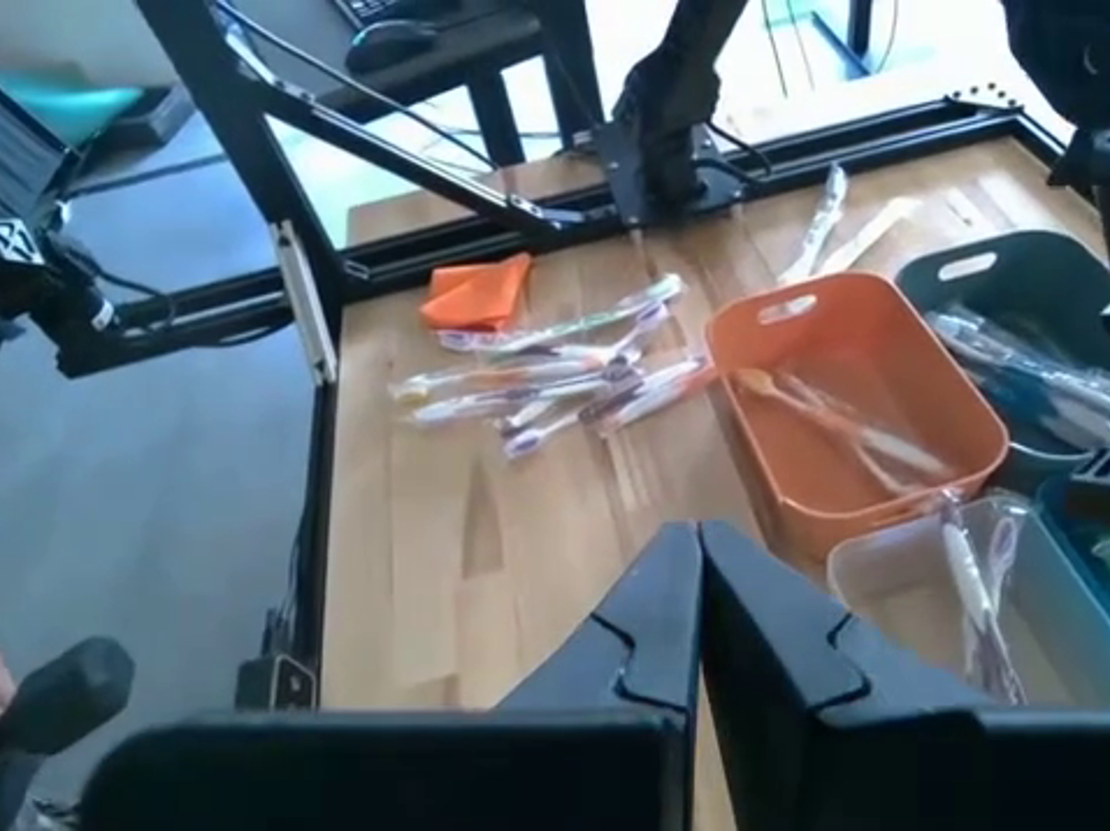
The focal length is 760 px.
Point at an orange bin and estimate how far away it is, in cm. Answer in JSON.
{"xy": [834, 328], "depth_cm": 59.9}
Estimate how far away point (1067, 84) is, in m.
0.29
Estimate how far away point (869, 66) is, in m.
2.60
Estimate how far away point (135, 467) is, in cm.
189.9
